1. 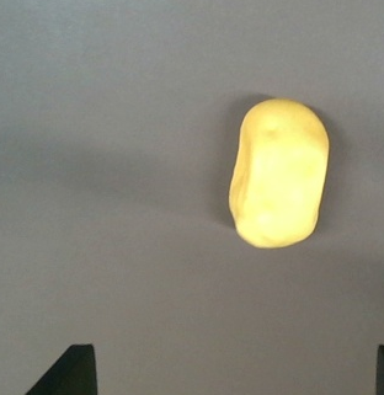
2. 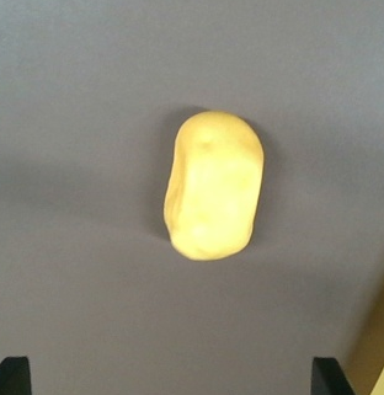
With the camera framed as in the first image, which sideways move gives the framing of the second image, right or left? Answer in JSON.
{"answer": "right"}
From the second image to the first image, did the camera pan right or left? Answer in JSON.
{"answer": "left"}
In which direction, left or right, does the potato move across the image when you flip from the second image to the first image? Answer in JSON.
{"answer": "right"}
